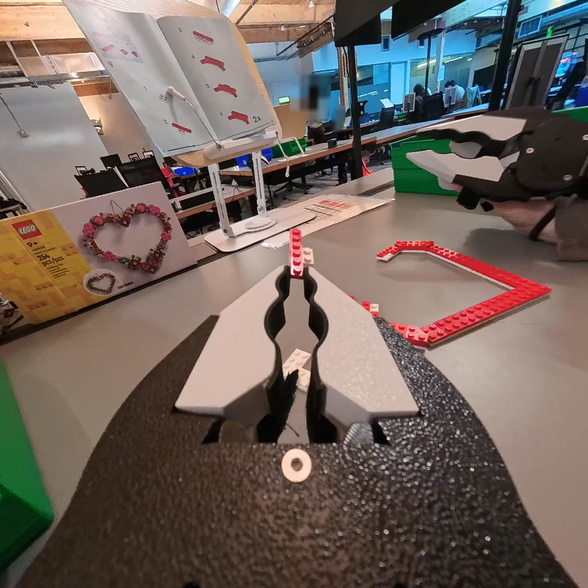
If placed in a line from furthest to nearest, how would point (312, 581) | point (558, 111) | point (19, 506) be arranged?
point (558, 111) > point (19, 506) > point (312, 581)

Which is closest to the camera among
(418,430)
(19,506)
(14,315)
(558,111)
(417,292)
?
(418,430)

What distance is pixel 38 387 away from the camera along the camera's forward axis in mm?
251

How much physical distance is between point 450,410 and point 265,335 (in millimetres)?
58

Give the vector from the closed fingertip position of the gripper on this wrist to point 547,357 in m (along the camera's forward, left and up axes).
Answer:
(0.023, -0.180, -0.061)

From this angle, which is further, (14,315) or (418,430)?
(14,315)

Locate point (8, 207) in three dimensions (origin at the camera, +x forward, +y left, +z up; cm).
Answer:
(401.6, 465.4, 141.3)

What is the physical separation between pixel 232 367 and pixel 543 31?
8067 millimetres

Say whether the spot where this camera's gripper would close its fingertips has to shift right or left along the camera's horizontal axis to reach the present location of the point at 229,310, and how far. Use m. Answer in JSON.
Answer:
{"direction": "left", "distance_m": 0.026}

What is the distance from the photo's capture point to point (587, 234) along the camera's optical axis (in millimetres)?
246

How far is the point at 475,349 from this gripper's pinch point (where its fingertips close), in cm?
15.7

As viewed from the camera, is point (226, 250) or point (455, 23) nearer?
point (226, 250)

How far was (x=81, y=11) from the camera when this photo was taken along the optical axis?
0.915 feet

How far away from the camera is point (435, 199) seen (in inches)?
19.54

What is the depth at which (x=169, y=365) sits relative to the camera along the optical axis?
7.5 cm

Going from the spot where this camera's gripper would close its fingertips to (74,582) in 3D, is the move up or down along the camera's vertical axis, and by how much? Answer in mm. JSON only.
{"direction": "down", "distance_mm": 58}

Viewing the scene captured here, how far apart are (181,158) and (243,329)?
1.212 ft

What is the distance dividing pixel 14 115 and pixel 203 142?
7354mm

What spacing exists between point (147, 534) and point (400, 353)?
0.242 feet

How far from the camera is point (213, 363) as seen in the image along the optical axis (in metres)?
0.076

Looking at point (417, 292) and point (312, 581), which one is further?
point (417, 292)

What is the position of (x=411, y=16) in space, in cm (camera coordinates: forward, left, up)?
(60.7, -28.9, 68.4)

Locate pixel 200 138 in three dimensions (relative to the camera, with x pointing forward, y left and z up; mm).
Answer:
(385, 146, 242)

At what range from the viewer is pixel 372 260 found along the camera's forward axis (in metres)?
0.338

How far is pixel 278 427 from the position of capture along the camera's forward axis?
0.170 m

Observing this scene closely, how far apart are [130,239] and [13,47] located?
23.901ft

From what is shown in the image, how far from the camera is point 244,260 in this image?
1.395 ft
